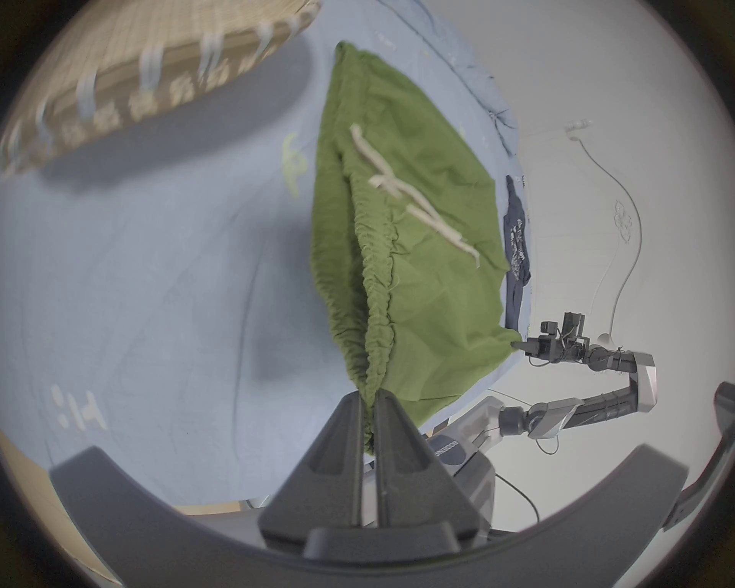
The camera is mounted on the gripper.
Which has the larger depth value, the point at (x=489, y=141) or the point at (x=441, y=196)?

the point at (x=489, y=141)

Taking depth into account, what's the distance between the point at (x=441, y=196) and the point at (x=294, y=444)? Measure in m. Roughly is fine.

0.32 m

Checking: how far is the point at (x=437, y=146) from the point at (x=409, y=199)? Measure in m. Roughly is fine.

0.10 m

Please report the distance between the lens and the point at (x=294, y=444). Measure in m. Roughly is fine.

0.14 m

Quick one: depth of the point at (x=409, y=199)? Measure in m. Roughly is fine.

0.19 m

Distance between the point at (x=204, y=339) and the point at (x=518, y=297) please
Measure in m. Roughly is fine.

0.86 m

